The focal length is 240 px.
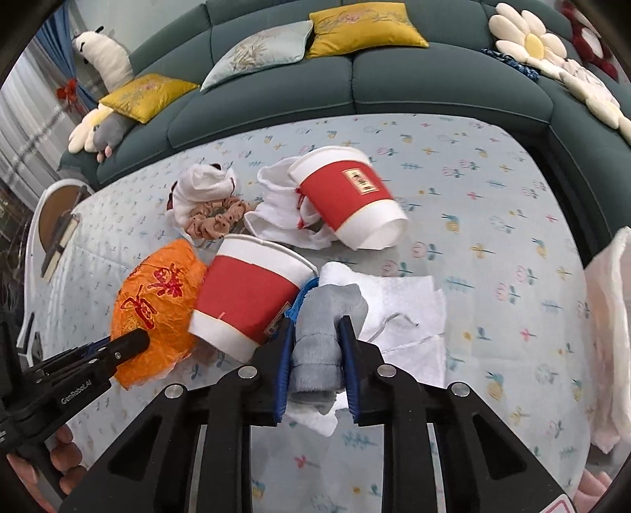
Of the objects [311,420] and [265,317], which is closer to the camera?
[311,420]

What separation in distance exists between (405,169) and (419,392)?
0.230 metres

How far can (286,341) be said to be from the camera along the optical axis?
10.0 cm

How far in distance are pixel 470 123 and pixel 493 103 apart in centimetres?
45.7

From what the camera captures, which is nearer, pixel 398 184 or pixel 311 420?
pixel 311 420

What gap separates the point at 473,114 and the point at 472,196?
0.586m

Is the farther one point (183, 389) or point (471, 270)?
point (471, 270)

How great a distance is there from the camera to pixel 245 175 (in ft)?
0.955

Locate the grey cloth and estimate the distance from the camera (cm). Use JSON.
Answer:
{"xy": [320, 335], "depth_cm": 10.1}

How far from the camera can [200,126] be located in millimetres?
687

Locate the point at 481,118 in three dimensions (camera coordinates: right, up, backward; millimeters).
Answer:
(501, 448, -517)

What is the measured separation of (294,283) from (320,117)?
657mm

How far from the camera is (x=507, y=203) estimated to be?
18.6 cm

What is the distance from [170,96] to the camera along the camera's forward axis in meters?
0.843

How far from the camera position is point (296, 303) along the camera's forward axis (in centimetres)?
16.1

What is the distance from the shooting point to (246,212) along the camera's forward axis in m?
0.214

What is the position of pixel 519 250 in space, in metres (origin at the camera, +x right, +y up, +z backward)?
(0.181, 0.013, -0.162)

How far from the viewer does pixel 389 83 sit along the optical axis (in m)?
0.521
